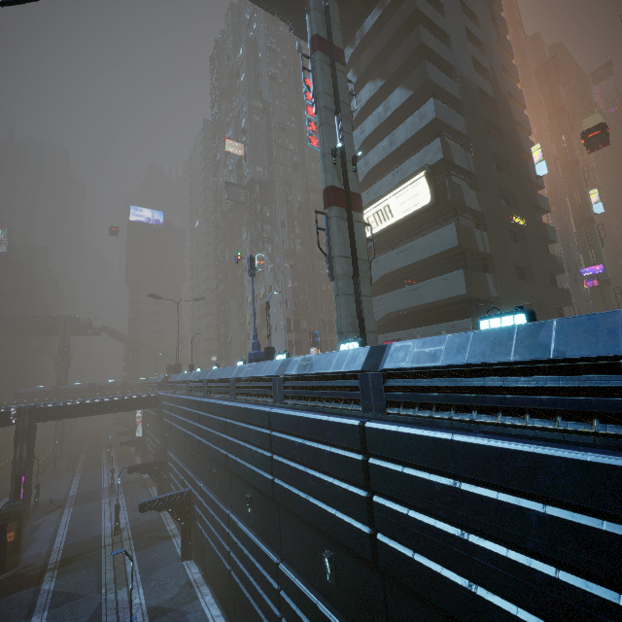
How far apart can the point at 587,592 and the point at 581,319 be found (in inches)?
167

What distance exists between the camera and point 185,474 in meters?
26.5

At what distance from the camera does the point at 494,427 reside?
6.25m

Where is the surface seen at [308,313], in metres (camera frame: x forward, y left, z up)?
(47.03, 0.37, -0.37)

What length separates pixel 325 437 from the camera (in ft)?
33.5

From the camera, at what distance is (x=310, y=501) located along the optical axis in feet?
35.4

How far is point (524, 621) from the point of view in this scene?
5332 millimetres

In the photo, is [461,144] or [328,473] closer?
[328,473]

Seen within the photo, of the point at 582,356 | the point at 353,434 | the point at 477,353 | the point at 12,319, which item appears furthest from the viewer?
the point at 12,319

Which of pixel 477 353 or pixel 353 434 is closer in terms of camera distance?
pixel 477 353

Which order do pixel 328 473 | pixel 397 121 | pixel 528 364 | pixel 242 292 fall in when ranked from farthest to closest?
pixel 242 292 → pixel 397 121 → pixel 328 473 → pixel 528 364

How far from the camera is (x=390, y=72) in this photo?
24078 mm

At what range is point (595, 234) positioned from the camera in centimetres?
4312

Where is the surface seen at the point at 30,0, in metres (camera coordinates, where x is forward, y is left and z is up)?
(7.85, 7.08, 7.84)

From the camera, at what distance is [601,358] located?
5.02 meters

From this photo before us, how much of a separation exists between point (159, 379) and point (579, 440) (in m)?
47.5

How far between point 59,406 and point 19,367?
205 ft

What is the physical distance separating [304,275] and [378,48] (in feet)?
93.5

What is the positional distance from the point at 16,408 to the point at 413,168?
4706 cm

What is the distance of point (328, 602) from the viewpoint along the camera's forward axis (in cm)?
1027

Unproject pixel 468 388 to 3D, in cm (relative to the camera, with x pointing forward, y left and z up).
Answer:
(697, -354, -173)

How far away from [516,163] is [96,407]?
163ft

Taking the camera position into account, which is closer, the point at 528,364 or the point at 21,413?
the point at 528,364
